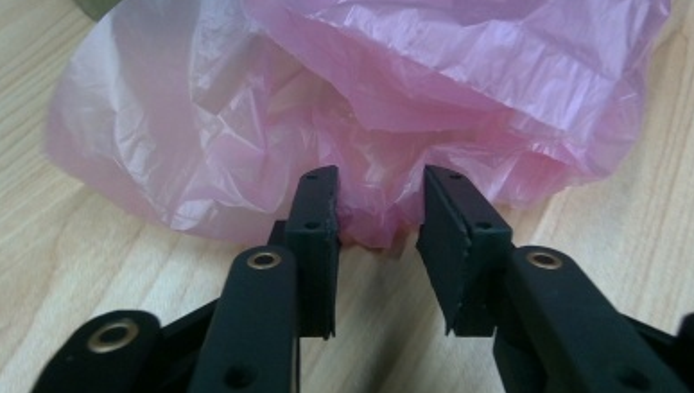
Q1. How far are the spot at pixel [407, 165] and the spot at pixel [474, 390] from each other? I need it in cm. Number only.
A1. 5.8

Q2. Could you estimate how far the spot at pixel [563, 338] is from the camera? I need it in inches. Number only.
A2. 2.1

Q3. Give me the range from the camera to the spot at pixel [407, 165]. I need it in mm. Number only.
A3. 105

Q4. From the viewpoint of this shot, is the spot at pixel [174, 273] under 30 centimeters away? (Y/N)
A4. Y

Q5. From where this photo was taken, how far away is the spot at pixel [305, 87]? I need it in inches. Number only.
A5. 4.1

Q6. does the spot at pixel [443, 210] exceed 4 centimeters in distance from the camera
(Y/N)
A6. Y

